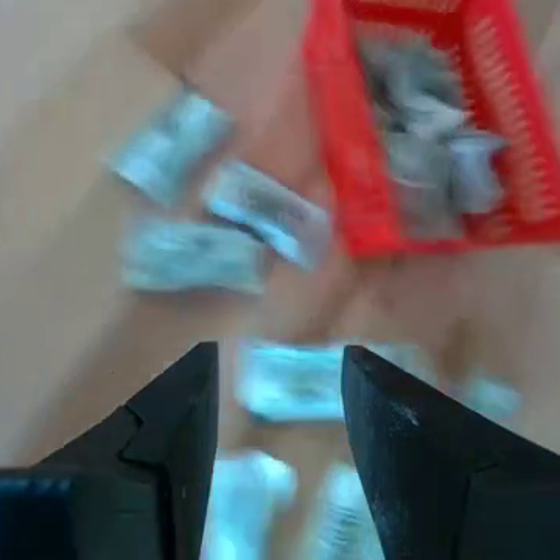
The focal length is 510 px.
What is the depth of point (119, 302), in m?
0.212
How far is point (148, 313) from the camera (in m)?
0.215
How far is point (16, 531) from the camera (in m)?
0.036
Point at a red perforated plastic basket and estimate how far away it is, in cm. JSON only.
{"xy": [472, 28], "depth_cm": 28.2}
